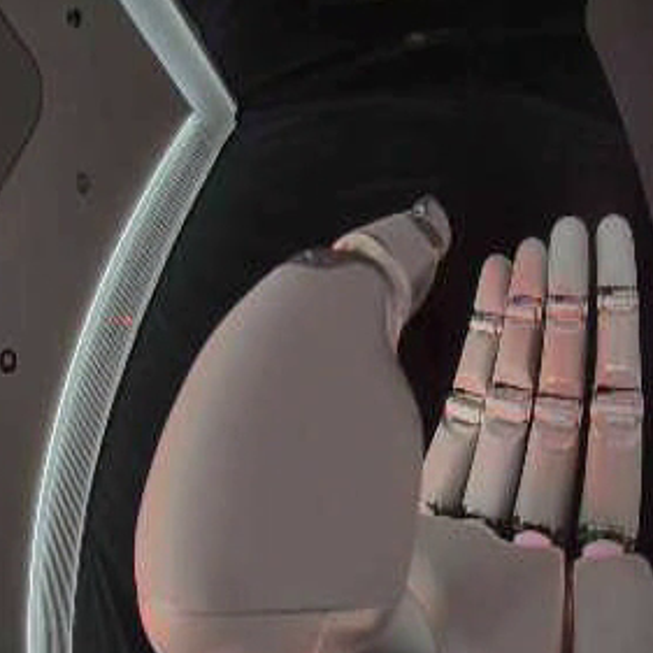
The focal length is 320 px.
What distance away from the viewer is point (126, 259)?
1560 millimetres

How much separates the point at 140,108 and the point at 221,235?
83.1 centimetres

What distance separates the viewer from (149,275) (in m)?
1.655

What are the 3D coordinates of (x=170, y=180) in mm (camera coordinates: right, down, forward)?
(-881, -632, 1601)

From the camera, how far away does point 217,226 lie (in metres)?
1.402

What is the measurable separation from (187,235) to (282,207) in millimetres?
718

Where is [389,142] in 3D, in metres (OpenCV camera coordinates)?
(0.187, -0.479, 0.943)

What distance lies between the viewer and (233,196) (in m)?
1.397

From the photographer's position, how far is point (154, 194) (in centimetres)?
157.1

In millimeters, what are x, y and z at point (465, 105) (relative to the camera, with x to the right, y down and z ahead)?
(404, -554, 813)

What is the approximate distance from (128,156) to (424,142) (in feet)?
4.969

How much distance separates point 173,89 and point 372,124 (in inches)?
48.56

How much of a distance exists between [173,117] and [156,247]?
1.889ft

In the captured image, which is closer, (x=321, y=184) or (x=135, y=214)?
(x=321, y=184)

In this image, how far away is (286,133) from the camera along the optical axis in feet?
4.254

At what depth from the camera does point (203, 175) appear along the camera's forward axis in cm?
169.1

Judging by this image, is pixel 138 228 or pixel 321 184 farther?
pixel 138 228

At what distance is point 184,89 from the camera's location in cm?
151.8

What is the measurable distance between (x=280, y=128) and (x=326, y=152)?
38.5 cm

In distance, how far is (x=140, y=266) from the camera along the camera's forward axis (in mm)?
1615
